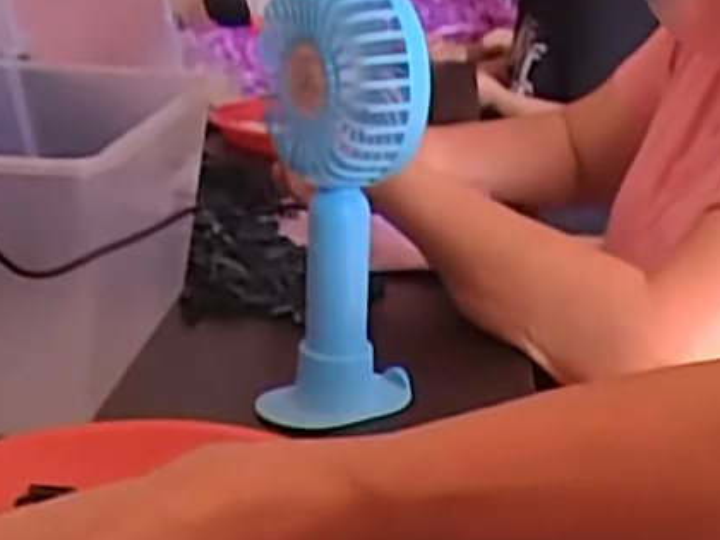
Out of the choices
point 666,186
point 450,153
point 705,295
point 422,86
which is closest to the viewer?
point 422,86

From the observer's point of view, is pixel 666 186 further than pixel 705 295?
Yes

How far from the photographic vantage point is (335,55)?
20.66 inches

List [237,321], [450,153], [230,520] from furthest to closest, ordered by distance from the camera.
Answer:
[450,153] > [237,321] > [230,520]

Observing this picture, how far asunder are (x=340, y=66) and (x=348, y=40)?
1.2 centimetres

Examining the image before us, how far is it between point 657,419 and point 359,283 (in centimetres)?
30.1

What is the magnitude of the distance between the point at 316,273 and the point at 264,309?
180mm

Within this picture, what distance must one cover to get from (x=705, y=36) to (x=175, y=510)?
2.559ft

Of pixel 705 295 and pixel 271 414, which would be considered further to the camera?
pixel 705 295

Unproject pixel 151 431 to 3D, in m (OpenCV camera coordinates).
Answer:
(-0.095, 0.073, 0.509)

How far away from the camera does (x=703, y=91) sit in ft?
2.89

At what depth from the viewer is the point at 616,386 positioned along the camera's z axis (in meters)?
0.31

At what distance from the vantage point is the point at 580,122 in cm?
108.8

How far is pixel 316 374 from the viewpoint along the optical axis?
1.955 ft

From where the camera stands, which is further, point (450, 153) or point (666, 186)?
point (450, 153)

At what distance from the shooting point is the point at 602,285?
0.67m

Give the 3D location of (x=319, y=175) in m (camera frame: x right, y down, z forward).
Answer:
(-0.020, -0.046, 0.557)

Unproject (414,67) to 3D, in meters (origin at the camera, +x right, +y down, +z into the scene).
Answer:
(0.025, -0.091, 0.519)

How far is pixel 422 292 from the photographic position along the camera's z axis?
827mm

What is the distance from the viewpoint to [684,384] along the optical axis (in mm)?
316

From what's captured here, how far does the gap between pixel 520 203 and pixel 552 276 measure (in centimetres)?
43.6

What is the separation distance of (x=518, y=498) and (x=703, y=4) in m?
0.73

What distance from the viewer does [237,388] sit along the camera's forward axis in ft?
2.56
